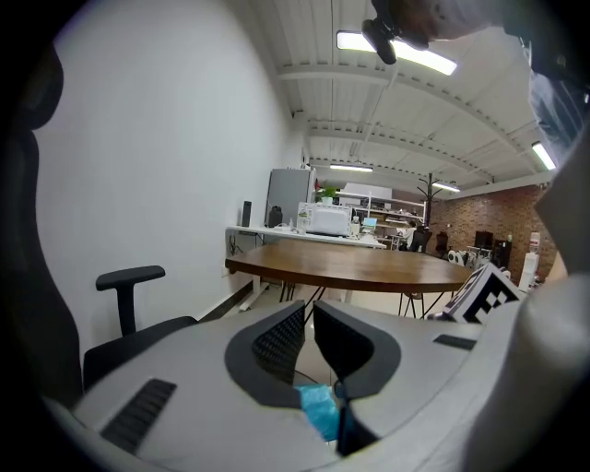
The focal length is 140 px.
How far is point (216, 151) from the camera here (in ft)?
2.474

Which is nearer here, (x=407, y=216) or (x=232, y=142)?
(x=232, y=142)

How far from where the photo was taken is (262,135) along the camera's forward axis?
1.265 m

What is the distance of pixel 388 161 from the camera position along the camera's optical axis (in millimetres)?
3320

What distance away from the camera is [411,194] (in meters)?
3.729

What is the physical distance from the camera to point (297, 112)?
2049 mm

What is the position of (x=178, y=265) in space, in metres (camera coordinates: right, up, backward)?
(-0.705, -0.191, -0.601)

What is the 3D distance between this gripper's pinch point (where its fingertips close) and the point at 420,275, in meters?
0.443

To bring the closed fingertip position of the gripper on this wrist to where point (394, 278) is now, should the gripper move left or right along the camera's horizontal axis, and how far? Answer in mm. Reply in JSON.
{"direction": "right", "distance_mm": 230}

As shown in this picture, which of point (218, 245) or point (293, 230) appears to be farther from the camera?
point (293, 230)

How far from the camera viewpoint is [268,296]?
1423 millimetres

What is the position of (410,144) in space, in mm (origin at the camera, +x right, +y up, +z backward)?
(2267, 1868, -2260)

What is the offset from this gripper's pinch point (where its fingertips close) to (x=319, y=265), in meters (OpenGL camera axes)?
(0.034, -0.050, -0.289)

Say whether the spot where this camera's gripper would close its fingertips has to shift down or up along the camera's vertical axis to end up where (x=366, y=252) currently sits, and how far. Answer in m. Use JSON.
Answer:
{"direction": "down", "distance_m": 0.060}

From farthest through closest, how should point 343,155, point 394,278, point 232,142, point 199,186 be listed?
point 343,155 → point 232,142 → point 199,186 → point 394,278

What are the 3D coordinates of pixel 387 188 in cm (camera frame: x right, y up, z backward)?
(251.7, 129.7, -378.9)

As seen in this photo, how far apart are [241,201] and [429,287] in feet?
4.344

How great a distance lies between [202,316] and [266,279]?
0.933 m

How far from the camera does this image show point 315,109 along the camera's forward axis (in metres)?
1.965

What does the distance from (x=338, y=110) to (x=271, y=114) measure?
1349 millimetres

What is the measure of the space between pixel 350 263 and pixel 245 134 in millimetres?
1288

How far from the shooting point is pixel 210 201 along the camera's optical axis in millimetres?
808

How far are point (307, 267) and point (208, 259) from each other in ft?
2.743

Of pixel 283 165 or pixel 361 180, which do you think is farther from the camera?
pixel 361 180

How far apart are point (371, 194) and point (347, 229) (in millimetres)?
3246

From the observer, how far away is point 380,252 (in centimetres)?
73.5

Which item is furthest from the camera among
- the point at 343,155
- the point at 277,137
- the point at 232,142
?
the point at 343,155
